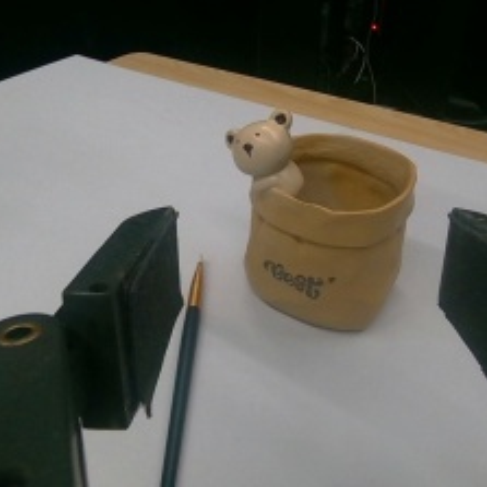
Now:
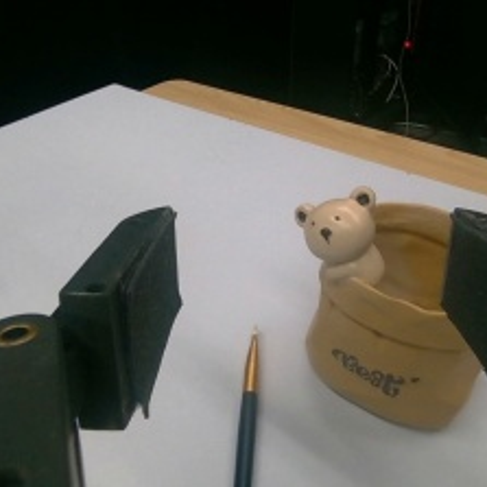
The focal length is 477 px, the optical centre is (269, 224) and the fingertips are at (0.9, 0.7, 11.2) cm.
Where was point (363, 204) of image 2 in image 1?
[281, 123]
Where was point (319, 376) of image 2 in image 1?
[255, 292]
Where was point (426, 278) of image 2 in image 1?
[351, 203]
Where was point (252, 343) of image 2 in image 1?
[197, 269]
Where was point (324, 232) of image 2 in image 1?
[246, 147]
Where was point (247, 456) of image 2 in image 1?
[187, 355]
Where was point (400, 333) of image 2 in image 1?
[316, 234]
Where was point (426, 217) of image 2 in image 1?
[346, 145]
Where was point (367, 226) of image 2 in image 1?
[284, 141]
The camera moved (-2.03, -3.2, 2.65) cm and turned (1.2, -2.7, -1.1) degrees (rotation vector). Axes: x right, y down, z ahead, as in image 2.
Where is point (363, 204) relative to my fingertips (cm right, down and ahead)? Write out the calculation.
Same point in image 1: (281, 123)
Lens distortion: small
With the camera's turn undone = (281, 123) rotated by (-1.2, 2.7, 1.1) degrees = (305, 134)
Shift in y = 134 - 204 = -70 px
Pixels from centre = 134 - 224 = -90 px
Depth = (focal length × move down - pixels from centre × move ahead) / shift = (477 × (-3.2) - (-90) × 2.65) / (-70) = (-1526.4 - (-238.5)) / (-70) = -1287.9 / (-70) = 18.4 cm
Right of the camera = (x - centre x) × depth / focal length = (363 - 269) × 18.4 / 477 = 3.6 cm
Down from the camera = (y - centre y) × depth / focal length = (204 - 224) × 18.4 / 477 = -0.8 cm
From the fingertips = (right, down, depth) - fingertips = (3.6, -0.8, 18.4) - (0.9, 0.7, 11.2) = (2.7, -1.5, 7.2) cm
Would closing now pinch that exact spot? no
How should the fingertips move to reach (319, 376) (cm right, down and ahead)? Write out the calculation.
Same point in image 1: (255, 292)
Lens distortion: small
With the camera's turn undone = (255, 292) rotated by (-1.2, 2.7, 1.1) degrees = (276, 302)
Shift in y = 302 - 376 = -74 px
Pixels from centre = 302 - 224 = 78 px
Depth = (focal length × move down - pixels from centre × move ahead) / shift = (477 × (-3.2) - 78 × 2.65) / (-74) = (-1526.4 - 206.7) / (-74) = -1733.1 / (-74) = 23.4 cm
Right of the camera = (x - centre x) × depth / focal length = (319 - 269) × 23.4 / 477 = 2.5 cm
Down from the camera = (y - centre y) × depth / focal length = (376 - 224) × 23.4 / 477 = 7.5 cm
From the fingertips = (right, down, depth) - fingertips = (2.5, 7.5, 23.4) - (0.9, 0.7, 11.2) = (1.6, 6.8, 12.2) cm
Would closing now pinch that exact spot? no
